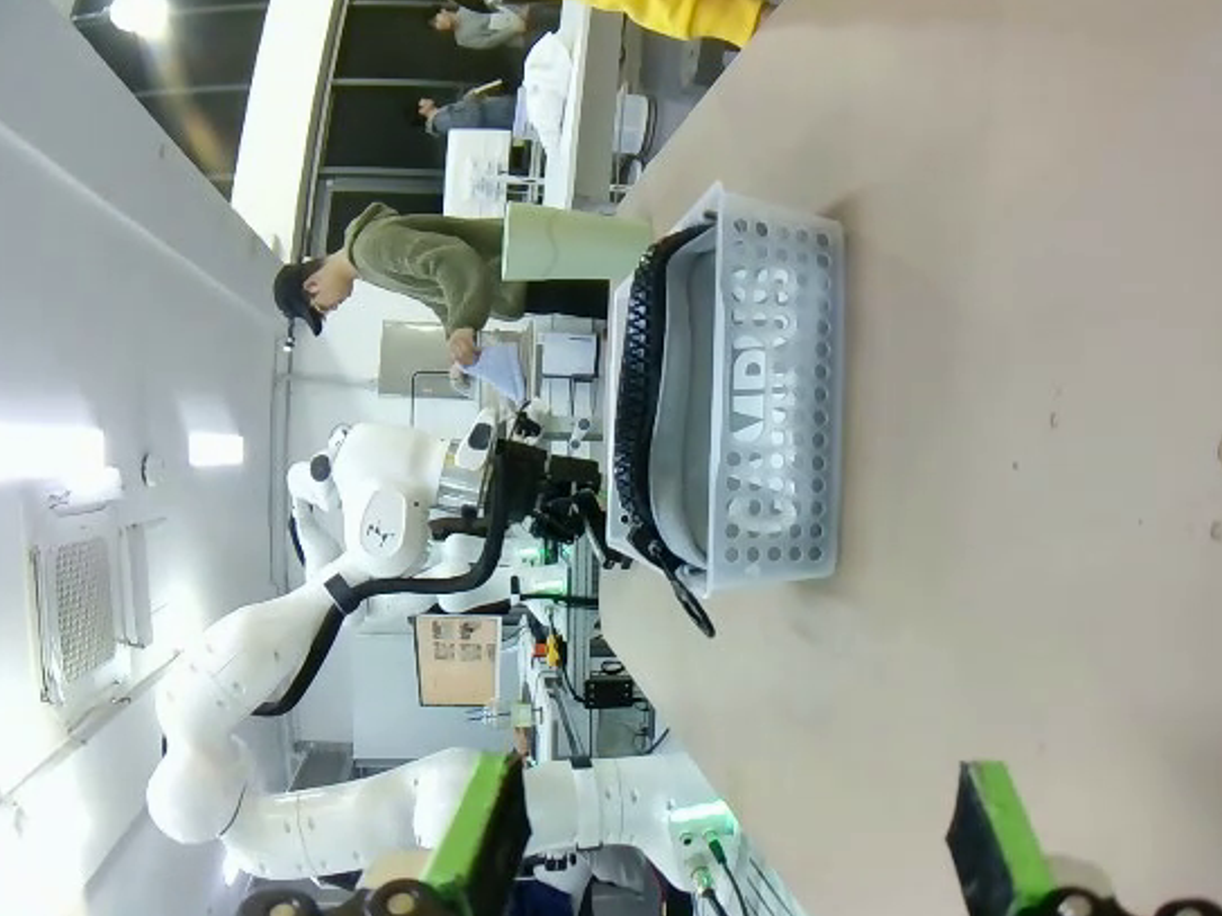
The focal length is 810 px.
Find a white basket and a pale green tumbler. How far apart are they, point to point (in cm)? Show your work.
White basket: pixel (746, 464), depth ~ 42.5 cm
Pale green tumbler: pixel (550, 244), depth ~ 82.2 cm
Gap in the image plane ~ 32.1 cm
Depth gap = 82.2 - 42.5 = 39.7 cm
Distance = sqrt(gap in the image plane**2 + depth gap**2) = sqrt(32.1**2 + 39.7**2) = 51.1 cm
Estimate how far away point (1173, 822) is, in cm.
20.3
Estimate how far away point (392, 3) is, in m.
4.287
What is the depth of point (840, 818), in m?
0.421
